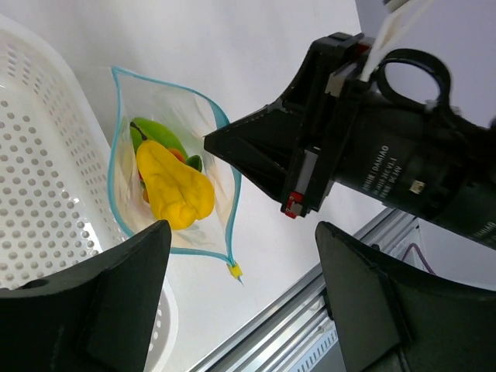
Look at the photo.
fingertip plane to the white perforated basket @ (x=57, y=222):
92 mm
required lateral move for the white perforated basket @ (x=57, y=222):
Left
